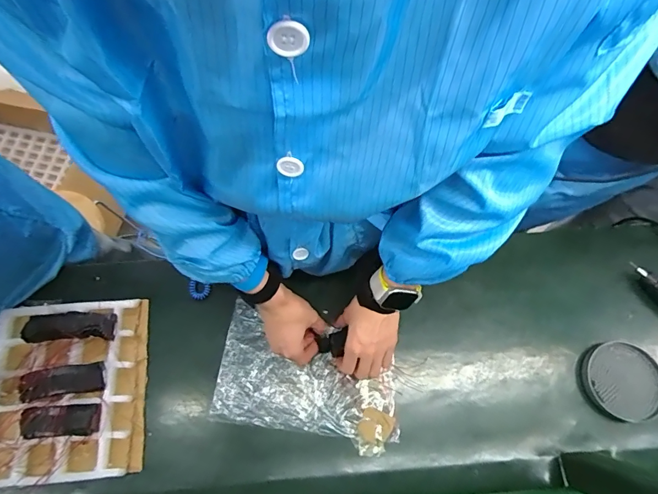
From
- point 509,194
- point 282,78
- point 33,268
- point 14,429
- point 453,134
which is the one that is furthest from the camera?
point 33,268

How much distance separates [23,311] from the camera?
61.6cm

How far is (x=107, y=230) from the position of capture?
3.577 feet

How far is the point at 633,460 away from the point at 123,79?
840 mm

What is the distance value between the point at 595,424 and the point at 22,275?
91.8 centimetres

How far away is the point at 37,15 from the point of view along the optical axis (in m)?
0.19

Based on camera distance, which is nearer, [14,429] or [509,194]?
[509,194]

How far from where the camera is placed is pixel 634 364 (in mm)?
610

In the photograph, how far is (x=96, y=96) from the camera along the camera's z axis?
0.898 ft

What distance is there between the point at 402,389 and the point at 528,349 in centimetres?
21.4

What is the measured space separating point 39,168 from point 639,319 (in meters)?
1.73

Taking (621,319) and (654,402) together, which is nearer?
(654,402)

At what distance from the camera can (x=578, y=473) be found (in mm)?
567

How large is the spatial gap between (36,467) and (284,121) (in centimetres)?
60.3

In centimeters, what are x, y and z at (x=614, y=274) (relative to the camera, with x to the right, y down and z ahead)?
(48.6, 4.7, 66.5)

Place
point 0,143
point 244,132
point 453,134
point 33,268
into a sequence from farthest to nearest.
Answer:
1. point 0,143
2. point 33,268
3. point 244,132
4. point 453,134

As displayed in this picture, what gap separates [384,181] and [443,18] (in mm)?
109

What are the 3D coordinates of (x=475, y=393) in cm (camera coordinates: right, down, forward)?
(22.8, 22.7, 60.9)

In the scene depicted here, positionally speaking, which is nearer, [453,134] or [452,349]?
[453,134]

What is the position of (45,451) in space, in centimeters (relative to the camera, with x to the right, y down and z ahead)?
(-38.8, 27.9, 53.7)

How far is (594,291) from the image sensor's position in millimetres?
649

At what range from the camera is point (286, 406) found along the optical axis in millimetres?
593

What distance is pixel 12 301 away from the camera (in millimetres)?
633
